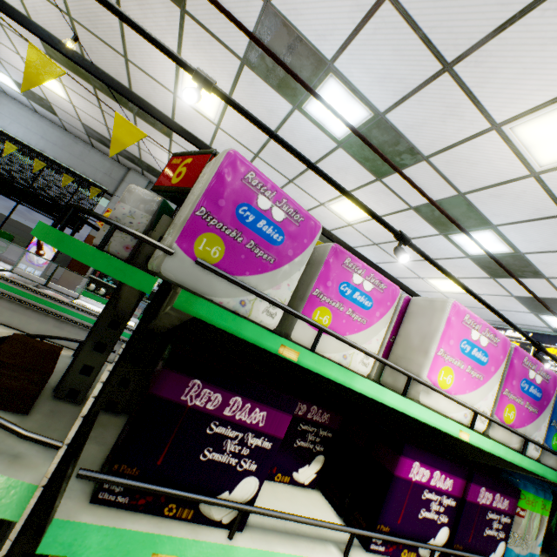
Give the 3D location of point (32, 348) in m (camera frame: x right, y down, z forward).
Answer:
(-0.93, 0.27, 1.05)

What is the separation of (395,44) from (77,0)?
15.3 feet

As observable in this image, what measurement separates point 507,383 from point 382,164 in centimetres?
379

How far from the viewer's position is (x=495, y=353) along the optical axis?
1350 mm

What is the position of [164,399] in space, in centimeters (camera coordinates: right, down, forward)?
(-32, 34, 78)

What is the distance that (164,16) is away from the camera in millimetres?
3672

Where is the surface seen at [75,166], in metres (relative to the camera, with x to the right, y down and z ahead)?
(-7.02, -3.87, 9.62)

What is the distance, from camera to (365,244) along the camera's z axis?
721 centimetres

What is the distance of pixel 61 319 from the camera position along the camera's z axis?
17.2 ft

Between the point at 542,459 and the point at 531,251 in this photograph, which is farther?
the point at 531,251

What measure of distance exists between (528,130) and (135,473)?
4303mm

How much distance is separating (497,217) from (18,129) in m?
13.3

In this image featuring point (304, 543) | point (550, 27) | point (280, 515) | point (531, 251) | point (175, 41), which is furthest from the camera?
point (531, 251)

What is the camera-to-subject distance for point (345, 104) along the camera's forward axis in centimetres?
366

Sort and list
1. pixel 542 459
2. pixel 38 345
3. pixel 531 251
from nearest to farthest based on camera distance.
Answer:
pixel 38 345 < pixel 542 459 < pixel 531 251

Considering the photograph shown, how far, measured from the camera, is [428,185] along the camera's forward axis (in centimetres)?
434

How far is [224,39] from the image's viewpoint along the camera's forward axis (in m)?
3.59

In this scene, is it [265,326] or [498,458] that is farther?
[498,458]

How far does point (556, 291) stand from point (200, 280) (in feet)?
23.6

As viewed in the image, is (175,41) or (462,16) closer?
(462,16)

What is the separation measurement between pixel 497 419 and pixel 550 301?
6380 millimetres

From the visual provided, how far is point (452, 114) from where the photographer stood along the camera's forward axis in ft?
10.4

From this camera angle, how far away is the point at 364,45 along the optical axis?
2.92 m
